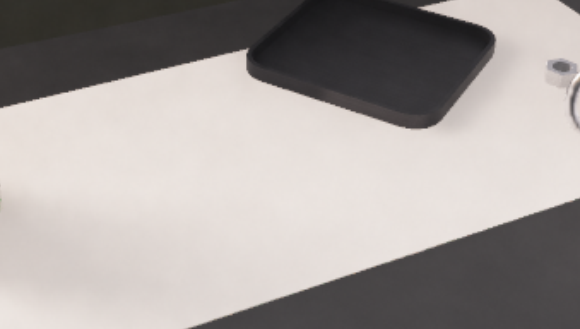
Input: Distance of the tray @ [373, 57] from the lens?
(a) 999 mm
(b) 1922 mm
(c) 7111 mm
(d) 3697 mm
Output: a
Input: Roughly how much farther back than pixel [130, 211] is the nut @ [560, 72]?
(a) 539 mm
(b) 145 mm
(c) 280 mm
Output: b
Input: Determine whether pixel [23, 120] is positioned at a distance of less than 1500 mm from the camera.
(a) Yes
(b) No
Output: a
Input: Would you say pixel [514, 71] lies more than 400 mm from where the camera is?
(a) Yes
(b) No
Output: a
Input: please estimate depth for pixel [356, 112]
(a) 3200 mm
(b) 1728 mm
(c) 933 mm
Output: c
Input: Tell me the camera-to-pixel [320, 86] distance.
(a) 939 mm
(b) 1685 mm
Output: a
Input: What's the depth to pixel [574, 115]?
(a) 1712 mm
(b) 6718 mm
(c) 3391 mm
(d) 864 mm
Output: d
